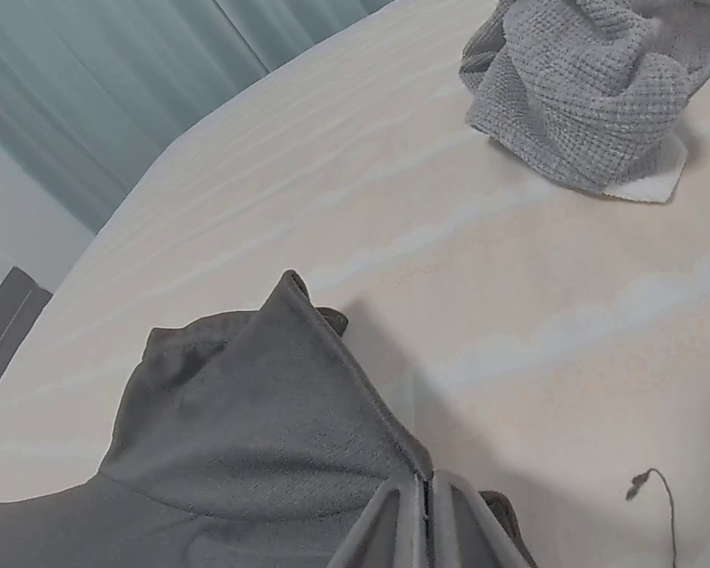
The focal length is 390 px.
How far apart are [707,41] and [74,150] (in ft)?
7.969

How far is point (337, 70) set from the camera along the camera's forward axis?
21.87 inches

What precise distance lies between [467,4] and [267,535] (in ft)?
1.990

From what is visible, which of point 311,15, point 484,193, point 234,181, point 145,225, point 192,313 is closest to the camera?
point 484,193

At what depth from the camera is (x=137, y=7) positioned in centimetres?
121.6

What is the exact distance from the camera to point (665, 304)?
99mm

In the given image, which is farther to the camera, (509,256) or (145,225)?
(145,225)

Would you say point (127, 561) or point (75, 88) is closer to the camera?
point (127, 561)

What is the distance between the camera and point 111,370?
0.313 metres

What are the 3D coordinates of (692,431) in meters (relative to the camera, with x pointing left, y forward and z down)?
(-0.086, 0.076, 0.040)

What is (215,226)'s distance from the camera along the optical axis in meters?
0.370

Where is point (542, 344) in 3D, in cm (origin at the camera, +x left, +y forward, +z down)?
(-6.0, 11.7, 2.0)

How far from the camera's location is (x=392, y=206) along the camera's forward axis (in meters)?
0.215

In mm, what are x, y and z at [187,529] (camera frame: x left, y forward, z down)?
(73, 145, 101)

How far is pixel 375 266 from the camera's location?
191 mm

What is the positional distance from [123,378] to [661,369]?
338 mm

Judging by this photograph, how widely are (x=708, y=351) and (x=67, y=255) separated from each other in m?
2.755

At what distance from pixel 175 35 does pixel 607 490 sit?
1.727 meters

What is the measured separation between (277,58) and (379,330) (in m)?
1.422

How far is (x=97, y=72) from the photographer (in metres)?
1.451

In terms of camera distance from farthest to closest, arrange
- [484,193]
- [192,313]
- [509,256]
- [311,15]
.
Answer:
[311,15]
[192,313]
[484,193]
[509,256]

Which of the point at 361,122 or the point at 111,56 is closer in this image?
the point at 361,122

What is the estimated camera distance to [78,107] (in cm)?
160.1
